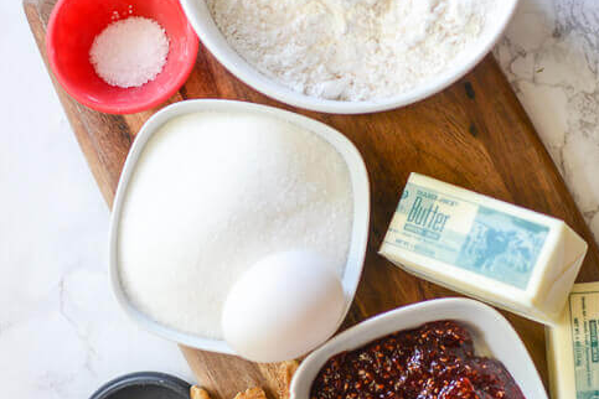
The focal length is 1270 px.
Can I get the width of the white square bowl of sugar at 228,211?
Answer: 11.6 cm
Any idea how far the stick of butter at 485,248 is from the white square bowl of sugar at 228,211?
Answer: 10.9 cm
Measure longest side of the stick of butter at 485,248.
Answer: 8.1 cm
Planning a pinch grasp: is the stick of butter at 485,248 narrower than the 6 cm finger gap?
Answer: Yes
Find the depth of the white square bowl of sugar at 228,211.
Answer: 53.0 cm
